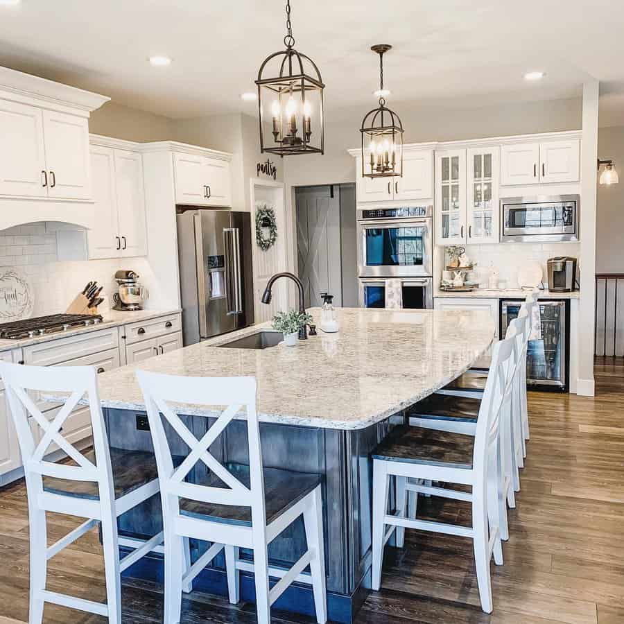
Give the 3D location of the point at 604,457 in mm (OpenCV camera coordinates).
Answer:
(1926, 960, 4082)

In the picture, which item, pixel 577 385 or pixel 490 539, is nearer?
pixel 490 539

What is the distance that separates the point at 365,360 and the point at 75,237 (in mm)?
2875

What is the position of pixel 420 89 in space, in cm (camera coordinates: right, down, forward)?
(97, -198, 553)

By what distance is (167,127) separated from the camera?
6.48m

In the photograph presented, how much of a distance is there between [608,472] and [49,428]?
129 inches

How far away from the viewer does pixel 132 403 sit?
7.70 feet

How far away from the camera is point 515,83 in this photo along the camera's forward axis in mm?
5363

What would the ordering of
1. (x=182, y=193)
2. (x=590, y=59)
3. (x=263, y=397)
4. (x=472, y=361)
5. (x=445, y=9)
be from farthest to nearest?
(x=182, y=193), (x=590, y=59), (x=445, y=9), (x=472, y=361), (x=263, y=397)

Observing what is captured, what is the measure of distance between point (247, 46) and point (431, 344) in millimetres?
2341

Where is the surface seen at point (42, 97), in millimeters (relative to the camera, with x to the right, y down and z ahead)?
(-1795, -1430, 4137)

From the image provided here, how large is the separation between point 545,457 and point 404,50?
292 centimetres

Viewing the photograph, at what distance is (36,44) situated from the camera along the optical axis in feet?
12.9

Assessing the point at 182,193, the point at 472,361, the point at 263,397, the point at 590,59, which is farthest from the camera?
the point at 182,193

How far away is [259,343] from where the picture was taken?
13.3ft

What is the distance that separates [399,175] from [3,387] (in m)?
2.87

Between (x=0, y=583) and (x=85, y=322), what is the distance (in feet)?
6.95

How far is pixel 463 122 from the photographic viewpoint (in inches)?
248

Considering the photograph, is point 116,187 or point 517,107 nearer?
point 116,187

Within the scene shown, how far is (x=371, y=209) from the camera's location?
6195 mm

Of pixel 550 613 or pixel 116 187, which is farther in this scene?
pixel 116 187

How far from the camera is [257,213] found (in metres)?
6.67

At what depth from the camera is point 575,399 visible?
5.52m
